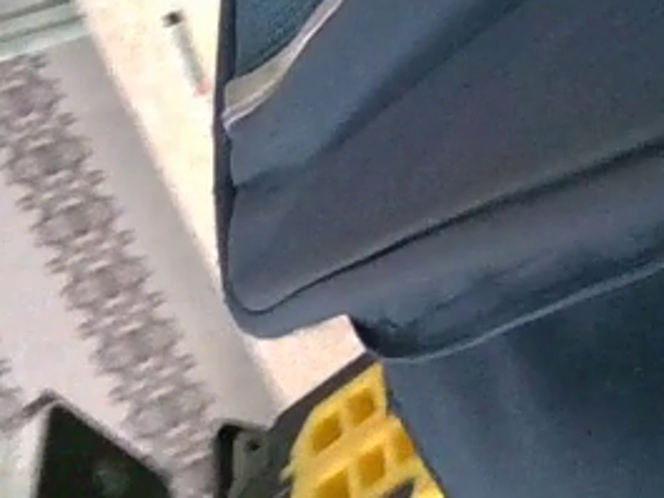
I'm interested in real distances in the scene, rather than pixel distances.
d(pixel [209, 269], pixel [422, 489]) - 26.4 inches
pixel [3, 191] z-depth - 33.4 inches
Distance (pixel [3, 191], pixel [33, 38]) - 5.6 inches
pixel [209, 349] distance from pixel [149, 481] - 23.7 inches
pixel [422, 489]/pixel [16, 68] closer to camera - pixel [422, 489]
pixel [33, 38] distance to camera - 34.8 inches
